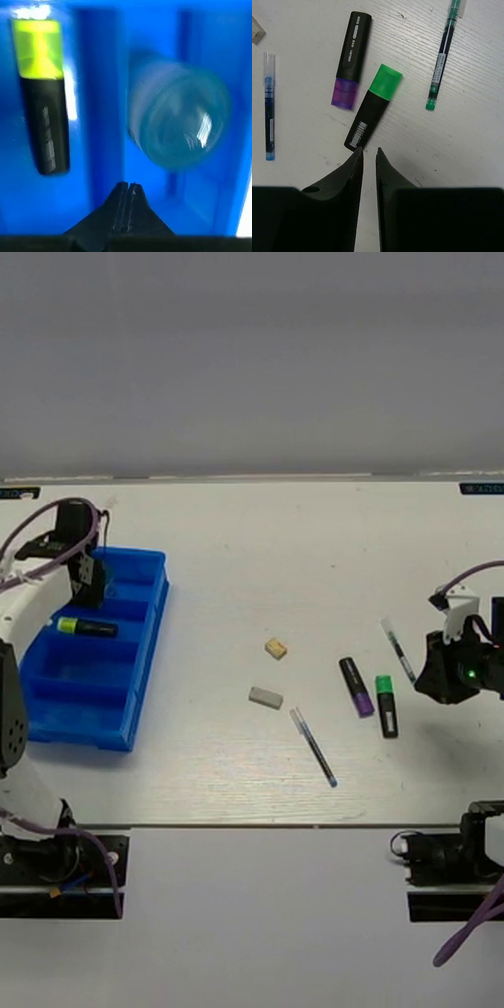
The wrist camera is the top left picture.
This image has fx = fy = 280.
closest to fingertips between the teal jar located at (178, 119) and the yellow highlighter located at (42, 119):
the teal jar
